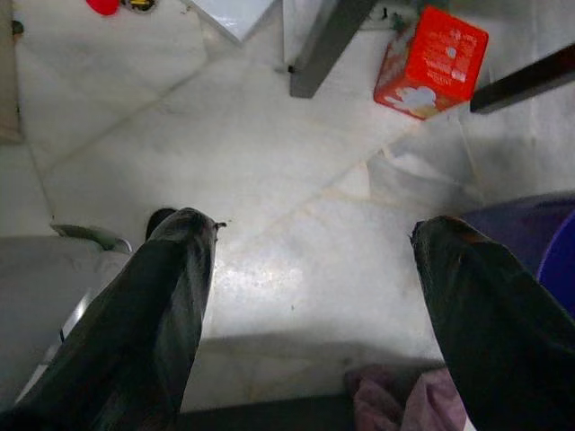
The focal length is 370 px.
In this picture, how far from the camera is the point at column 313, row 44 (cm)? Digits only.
45.4
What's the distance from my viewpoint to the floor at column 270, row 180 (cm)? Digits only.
62.3
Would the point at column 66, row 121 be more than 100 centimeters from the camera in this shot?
No
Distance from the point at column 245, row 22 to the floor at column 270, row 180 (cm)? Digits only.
25.0
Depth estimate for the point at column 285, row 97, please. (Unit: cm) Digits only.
61.3
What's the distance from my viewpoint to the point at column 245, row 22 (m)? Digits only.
0.574
